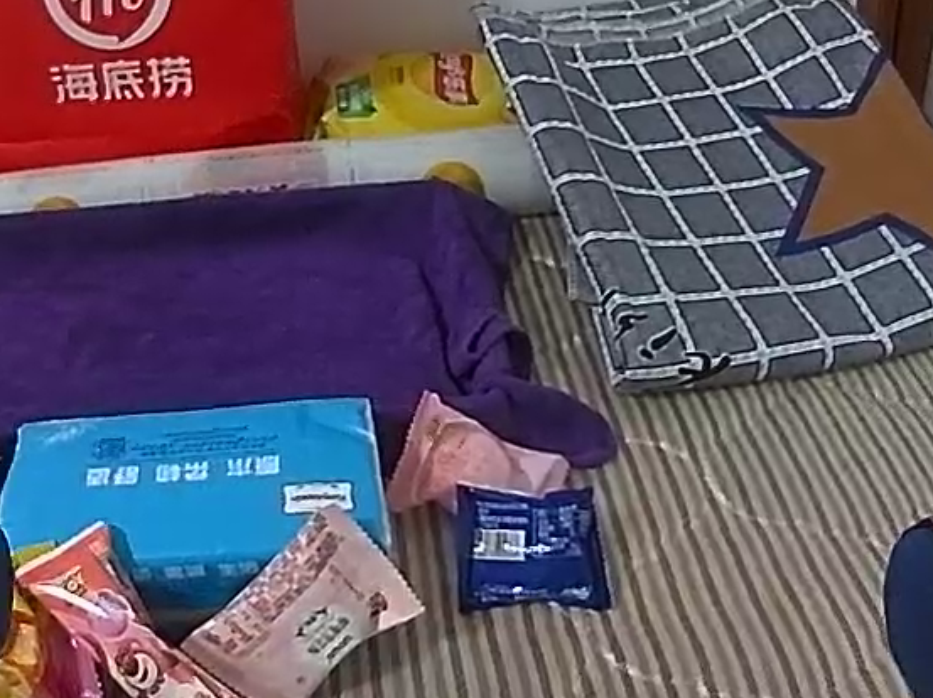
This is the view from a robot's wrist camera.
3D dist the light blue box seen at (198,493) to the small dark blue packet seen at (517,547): 12.8 cm
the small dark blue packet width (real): 5.9 cm
